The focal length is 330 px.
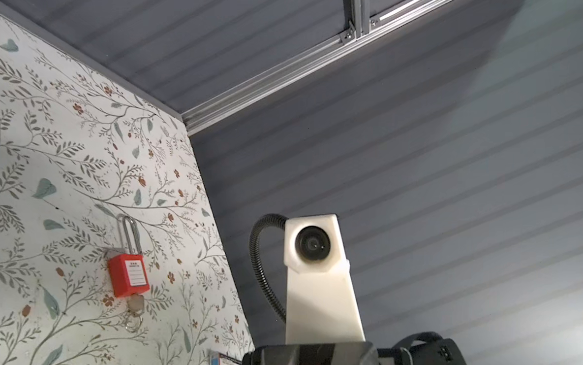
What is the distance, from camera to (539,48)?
0.68 meters

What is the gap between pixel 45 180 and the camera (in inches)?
14.62

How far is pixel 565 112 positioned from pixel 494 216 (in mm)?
234

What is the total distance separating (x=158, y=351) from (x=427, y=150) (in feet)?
1.97

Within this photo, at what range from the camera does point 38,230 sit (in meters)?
0.34

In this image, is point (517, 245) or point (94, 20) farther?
point (517, 245)

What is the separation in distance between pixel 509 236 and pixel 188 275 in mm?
612

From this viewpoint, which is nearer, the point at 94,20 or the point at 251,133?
the point at 94,20

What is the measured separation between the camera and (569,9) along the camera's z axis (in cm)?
67.2

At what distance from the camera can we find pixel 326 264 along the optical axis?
194 millimetres

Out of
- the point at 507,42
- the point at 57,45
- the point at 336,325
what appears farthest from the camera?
the point at 507,42

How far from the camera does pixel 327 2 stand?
653mm

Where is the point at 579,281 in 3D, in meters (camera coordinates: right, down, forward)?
(0.544, 0.174, 0.600)

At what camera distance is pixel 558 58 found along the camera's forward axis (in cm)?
66.4

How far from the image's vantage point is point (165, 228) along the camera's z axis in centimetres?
54.6

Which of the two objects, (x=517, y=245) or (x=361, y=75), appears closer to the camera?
(x=517, y=245)

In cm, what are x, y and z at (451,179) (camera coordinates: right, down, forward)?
(33.4, -0.4, 68.0)

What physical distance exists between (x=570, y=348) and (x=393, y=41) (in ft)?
2.20

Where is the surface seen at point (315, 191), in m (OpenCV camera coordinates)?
(0.056, 0.021, 0.747)

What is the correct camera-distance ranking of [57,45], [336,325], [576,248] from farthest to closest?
1. [576,248]
2. [57,45]
3. [336,325]

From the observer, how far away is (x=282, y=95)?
799mm

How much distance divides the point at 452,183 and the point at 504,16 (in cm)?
34.8

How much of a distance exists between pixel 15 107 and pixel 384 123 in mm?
620
